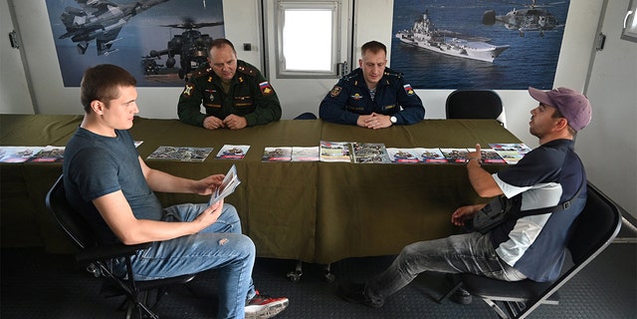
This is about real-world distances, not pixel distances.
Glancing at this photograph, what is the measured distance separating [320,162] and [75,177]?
108 cm

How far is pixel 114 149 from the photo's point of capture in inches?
62.9

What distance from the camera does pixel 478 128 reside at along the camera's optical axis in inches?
104

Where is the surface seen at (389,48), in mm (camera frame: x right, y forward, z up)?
(684, 3896, 1066)

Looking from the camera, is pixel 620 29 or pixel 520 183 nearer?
pixel 520 183

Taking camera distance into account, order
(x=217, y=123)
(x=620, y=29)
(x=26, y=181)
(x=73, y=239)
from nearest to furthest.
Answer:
(x=73, y=239) → (x=26, y=181) → (x=217, y=123) → (x=620, y=29)

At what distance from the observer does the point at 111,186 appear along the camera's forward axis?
1.46 metres

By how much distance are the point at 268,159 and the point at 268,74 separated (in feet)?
6.89

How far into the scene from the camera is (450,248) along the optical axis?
5.96 feet

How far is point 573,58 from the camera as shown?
3.88 m

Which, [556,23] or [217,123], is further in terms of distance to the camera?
[556,23]

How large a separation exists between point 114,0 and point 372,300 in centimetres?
354

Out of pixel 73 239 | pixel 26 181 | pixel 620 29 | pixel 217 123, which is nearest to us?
pixel 73 239

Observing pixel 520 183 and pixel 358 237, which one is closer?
pixel 520 183

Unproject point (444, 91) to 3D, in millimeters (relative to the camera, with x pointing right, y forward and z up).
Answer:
(1260, 4059, 682)

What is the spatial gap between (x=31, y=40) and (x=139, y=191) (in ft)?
10.9

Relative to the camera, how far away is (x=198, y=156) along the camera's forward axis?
7.12ft

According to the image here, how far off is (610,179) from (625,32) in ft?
4.02

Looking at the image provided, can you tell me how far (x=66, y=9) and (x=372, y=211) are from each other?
3597 mm

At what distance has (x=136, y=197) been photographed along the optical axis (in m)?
1.70

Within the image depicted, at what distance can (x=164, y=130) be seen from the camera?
8.48 ft

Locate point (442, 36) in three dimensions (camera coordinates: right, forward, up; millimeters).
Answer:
(1177, 3852, 1167)

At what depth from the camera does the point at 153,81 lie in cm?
408
